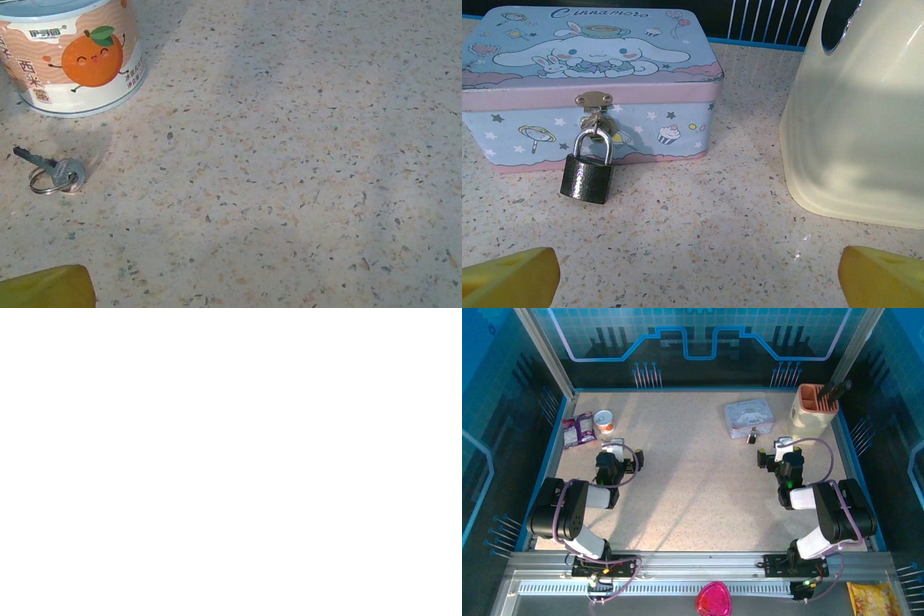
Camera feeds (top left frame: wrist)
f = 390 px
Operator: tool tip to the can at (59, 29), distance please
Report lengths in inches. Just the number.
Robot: 6.4
